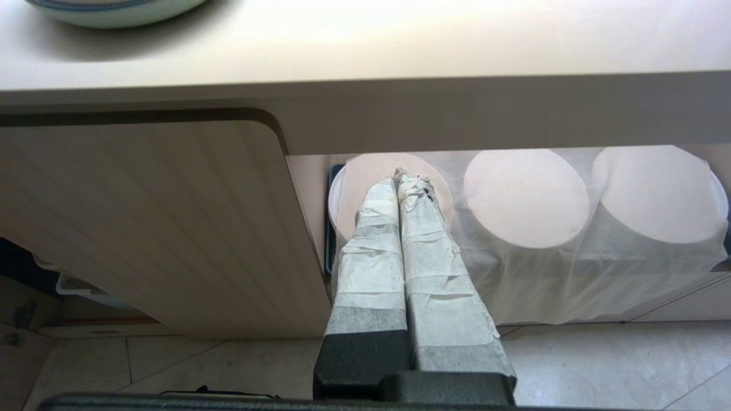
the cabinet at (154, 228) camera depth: 46.7cm
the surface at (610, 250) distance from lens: 68.2cm
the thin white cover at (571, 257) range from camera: 67.4cm
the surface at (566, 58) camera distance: 29.2cm
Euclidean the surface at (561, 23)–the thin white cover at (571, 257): 48.6cm
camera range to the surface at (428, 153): 78.3cm
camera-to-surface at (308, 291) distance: 69.6cm
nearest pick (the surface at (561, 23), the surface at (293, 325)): the surface at (561, 23)
